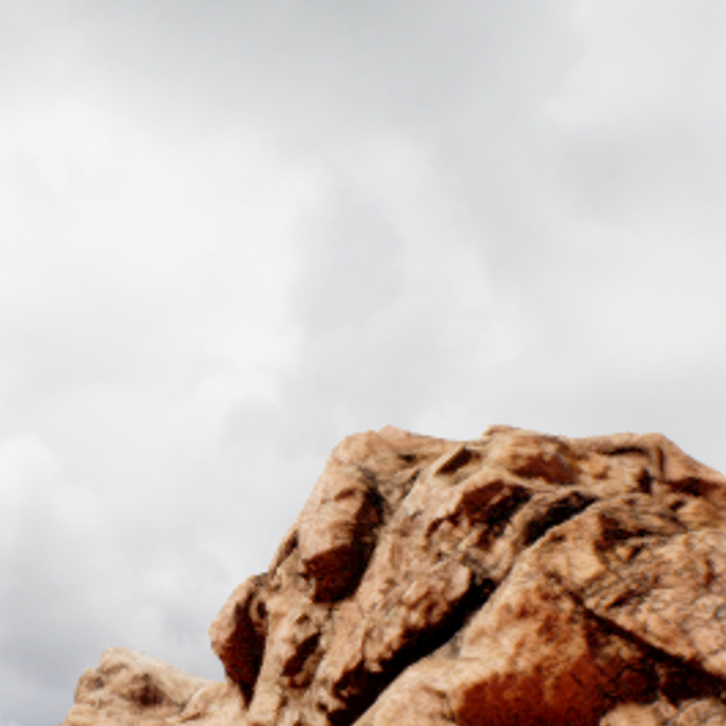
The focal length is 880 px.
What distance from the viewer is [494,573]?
892 inches

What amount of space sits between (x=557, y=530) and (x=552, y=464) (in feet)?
12.9

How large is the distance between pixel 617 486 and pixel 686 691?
7617 mm

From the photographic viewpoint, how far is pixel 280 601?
24.6 m

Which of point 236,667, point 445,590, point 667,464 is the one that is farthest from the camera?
point 667,464

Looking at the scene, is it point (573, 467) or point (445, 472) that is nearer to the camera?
point (445, 472)

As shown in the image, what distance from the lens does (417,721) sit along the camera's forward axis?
62.3ft

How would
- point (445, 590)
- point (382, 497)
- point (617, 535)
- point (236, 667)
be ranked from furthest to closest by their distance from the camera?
1. point (236, 667)
2. point (382, 497)
3. point (617, 535)
4. point (445, 590)

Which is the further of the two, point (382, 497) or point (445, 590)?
point (382, 497)

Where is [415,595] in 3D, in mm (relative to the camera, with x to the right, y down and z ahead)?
(1273, 5973, 22081)

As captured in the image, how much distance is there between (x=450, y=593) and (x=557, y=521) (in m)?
3.88

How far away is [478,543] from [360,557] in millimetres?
3227

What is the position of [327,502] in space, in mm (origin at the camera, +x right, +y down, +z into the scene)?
(-1042, 4120, 24980)

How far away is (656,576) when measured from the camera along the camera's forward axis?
2262 cm

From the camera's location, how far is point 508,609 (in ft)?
68.3

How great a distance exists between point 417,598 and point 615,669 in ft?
15.1

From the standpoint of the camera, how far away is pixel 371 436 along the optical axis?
30.7 m

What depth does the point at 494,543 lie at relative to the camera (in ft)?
76.8

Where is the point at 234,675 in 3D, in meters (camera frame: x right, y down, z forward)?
(-4.57, 11.56, 30.56)

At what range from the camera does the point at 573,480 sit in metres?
26.9

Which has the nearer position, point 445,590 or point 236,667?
point 445,590

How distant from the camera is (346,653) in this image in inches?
875

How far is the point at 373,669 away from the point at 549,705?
423 cm
